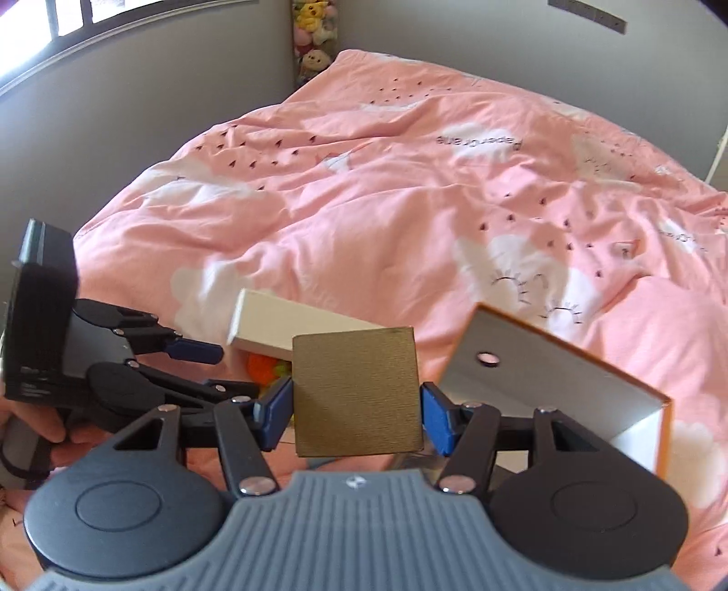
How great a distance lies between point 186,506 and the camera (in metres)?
0.047

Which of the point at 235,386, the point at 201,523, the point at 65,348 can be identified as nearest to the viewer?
the point at 201,523

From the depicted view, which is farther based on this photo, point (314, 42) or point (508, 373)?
point (314, 42)

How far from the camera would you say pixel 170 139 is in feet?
4.058

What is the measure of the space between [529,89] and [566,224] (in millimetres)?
1460

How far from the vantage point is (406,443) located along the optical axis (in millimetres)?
126

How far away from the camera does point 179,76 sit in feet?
3.617

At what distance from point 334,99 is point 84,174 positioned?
39.97 inches

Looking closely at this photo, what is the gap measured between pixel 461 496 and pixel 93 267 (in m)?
0.354

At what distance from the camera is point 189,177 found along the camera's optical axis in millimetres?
474

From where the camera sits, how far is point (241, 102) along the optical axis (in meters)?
1.498

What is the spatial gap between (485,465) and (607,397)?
268 mm

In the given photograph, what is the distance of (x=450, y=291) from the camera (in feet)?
1.229

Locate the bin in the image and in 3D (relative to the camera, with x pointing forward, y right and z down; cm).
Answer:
(569, 391), at (26.5, 19.4, 7.9)

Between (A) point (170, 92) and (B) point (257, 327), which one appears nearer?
(B) point (257, 327)

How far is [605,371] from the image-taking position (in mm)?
223

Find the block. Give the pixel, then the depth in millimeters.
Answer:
(355, 391), 132 millimeters

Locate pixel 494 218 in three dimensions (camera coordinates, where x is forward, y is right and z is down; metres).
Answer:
(0.432, 0.186, -0.120)

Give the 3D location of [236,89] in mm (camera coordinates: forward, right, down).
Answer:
(1423, -628, -1113)
